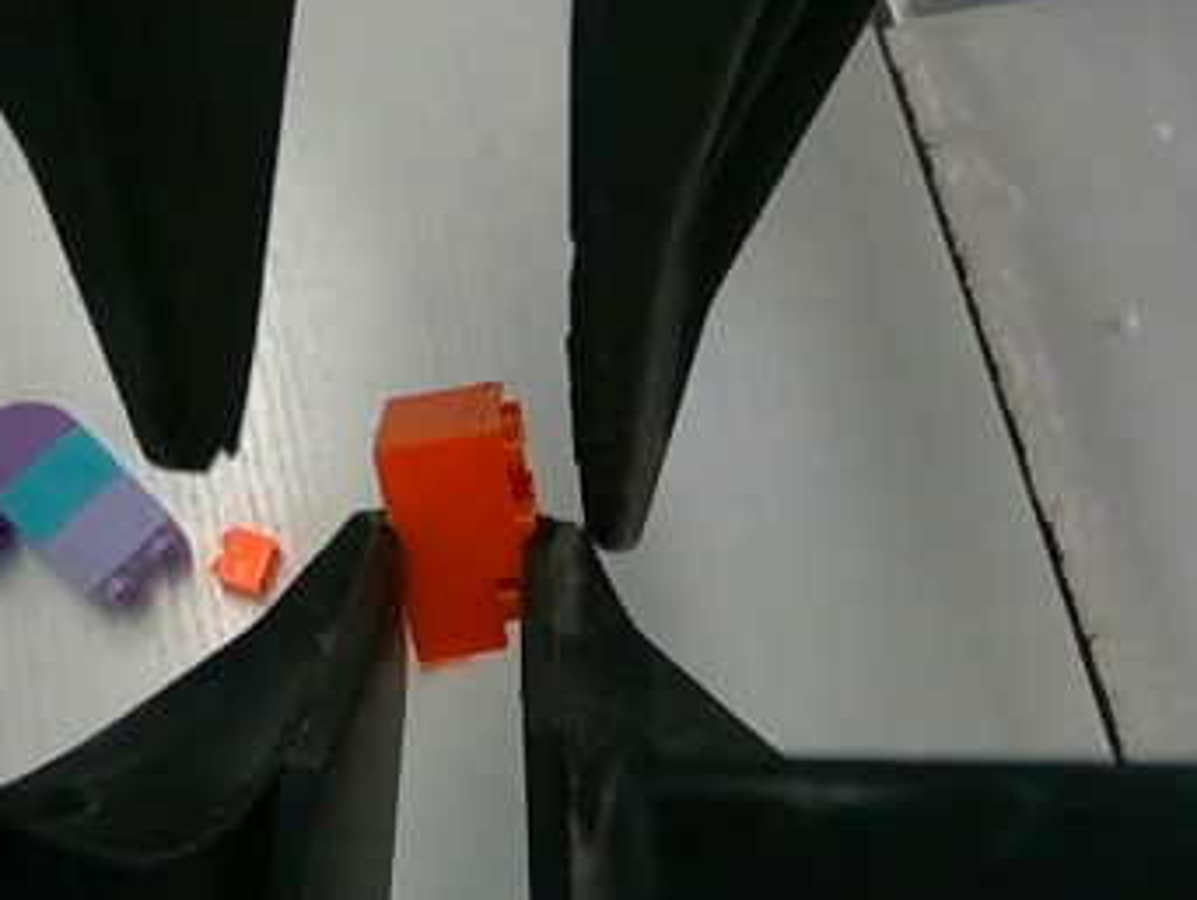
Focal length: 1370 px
Looking at this image, is the small orange lego at (453, 450) placed to the right or the left of the teal brick at (64, 478)?
Right
Camera-relative depth: does the small orange lego at (453, 450) move closer or farther to get to the teal brick at (64, 478)?
Farther
Can you confirm whether the small orange lego at (453, 450) is narrower than 3 cm? Yes or no?
Yes
